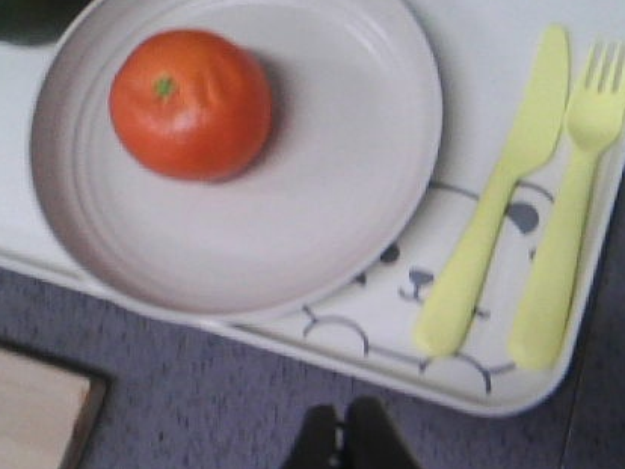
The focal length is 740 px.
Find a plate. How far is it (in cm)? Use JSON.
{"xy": [251, 246], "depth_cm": 35.6}
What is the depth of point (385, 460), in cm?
9.3
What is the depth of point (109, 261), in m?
0.352
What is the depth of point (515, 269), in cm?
33.4
